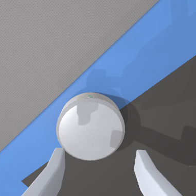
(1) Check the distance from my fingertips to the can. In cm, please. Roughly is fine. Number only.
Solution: 6
